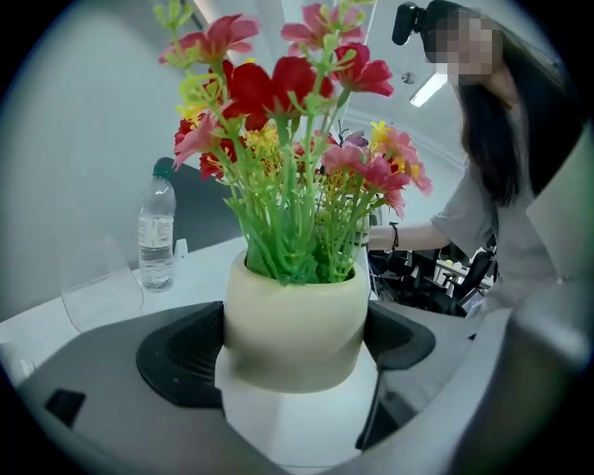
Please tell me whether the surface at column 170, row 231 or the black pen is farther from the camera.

I don't see any black pen in this image.

